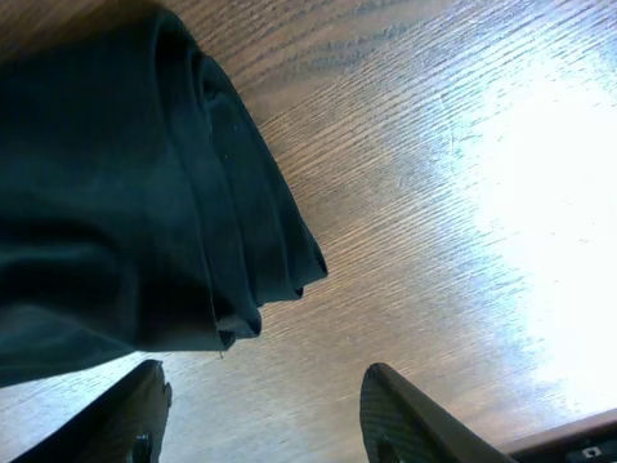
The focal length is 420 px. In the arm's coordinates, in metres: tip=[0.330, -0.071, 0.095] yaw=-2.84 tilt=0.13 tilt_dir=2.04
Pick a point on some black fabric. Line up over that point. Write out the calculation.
Black fabric: at (81, 232)
Going straight down, the gripper lands at: (259, 195)
Error right in the picture ≈ -0.076 m
Error up in the picture ≈ -0.014 m
Picture right, in the arm's axes = (cos(yaw), sin(yaw)) = (cos(-2.84), sin(-2.84)) = (-0.955, -0.297)
Picture up, in the arm's axes = (-sin(yaw), cos(yaw)) = (0.297, -0.955)
Move = error right × picture right + error up × picture up = -0.076 × (-0.955, -0.297) + (-0.014) × (0.297, -0.955) = (0.068, 0.036) m
Goal = tip + move = (0.330, -0.071) + (0.068, 0.036) = (0.398, -0.035) m
Length of the move = √(0.068² + 0.036²) = 0.077 m
Already lined up (within 0.02 m)? 0.077 ≥ 0.02, so no
